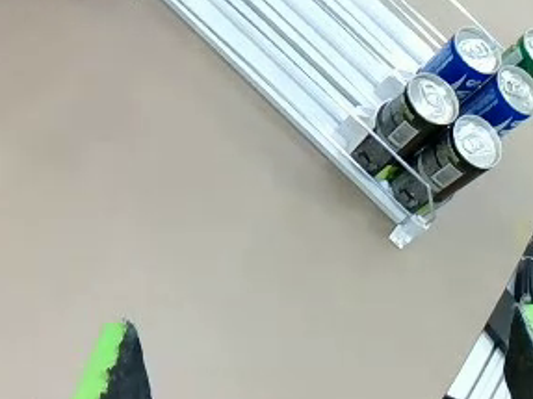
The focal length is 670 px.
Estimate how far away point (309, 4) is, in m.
0.733
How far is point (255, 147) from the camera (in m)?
0.632
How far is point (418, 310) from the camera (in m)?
0.616
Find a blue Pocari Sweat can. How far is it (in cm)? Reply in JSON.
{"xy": [465, 64], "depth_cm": 59.2}
